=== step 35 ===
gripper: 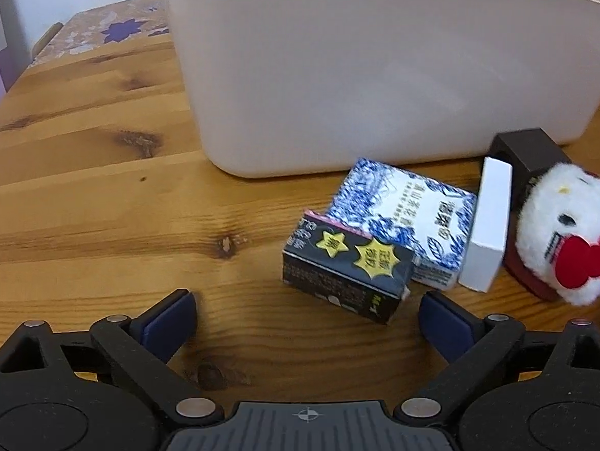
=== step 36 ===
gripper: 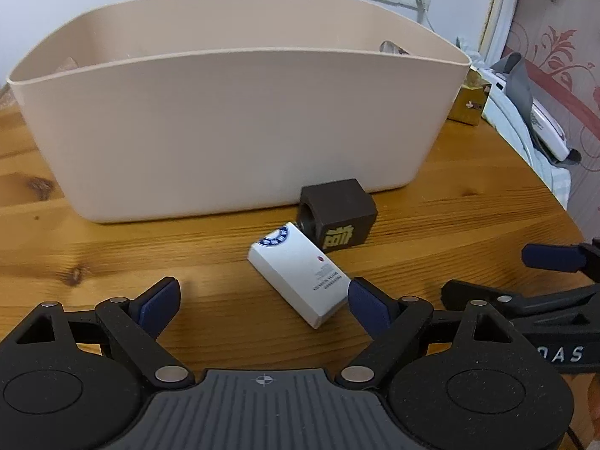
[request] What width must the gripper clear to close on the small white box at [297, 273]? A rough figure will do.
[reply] 3 cm.
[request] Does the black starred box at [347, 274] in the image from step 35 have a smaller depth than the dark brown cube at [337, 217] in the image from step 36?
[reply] Yes.
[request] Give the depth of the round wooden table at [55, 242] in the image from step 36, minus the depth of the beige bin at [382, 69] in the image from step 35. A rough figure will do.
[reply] 4 cm.
